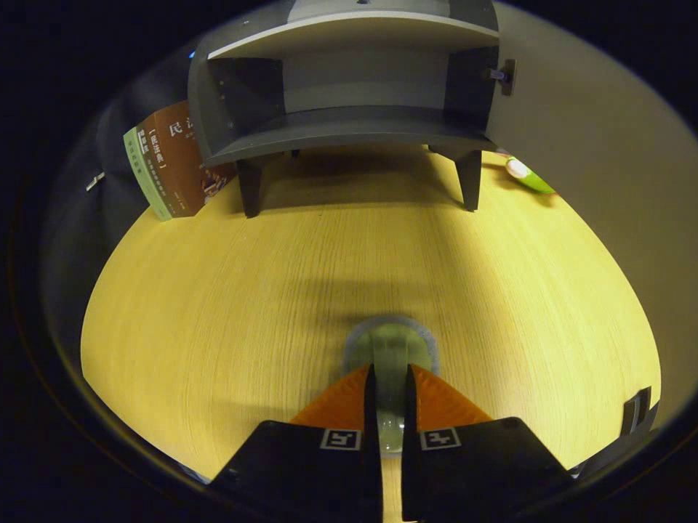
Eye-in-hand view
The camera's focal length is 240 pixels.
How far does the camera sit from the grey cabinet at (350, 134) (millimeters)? around 206 mm
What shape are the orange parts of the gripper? They are roughly triangular, like wedges.
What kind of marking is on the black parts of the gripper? Each one has a small black and white square marker on it.
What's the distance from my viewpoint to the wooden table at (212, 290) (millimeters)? around 229 mm
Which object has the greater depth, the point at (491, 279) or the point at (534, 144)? the point at (491, 279)
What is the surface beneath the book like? It is a light yellowish tabletop with a wood grain.
